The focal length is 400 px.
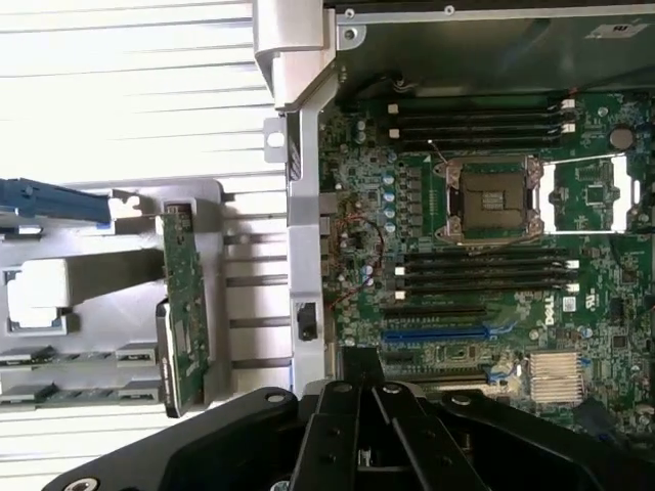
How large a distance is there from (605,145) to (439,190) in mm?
151

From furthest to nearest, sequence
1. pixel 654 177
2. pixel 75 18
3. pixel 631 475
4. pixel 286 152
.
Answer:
1. pixel 75 18
2. pixel 654 177
3. pixel 286 152
4. pixel 631 475

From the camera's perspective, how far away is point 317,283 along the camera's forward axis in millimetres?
208

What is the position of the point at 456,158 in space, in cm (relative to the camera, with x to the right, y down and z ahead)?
(11.5, -8.1, 35.4)

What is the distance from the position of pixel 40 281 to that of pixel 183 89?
22.6cm

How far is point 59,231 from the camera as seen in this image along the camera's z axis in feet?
1.22

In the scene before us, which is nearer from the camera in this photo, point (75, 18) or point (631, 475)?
point (631, 475)

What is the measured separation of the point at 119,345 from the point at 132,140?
0.636ft

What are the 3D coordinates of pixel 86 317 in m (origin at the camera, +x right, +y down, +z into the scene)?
(-0.226, 0.063, 0.376)

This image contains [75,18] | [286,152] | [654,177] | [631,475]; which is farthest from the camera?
[75,18]

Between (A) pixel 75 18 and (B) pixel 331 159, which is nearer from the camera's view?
(B) pixel 331 159

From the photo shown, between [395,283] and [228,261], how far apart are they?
0.16m

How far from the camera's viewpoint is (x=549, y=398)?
0.36 metres

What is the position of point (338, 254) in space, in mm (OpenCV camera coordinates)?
(10, 3, 358)

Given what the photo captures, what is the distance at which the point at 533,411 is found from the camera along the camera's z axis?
0.36 m

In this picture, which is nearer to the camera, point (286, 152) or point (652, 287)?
point (286, 152)

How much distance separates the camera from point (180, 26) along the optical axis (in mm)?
378

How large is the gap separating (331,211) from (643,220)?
0.28 m

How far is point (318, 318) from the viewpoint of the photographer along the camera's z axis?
0.21m

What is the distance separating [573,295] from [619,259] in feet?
0.17

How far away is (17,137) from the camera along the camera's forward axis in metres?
0.38

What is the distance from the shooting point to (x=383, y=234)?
0.36 meters

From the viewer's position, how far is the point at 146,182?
1.237 feet
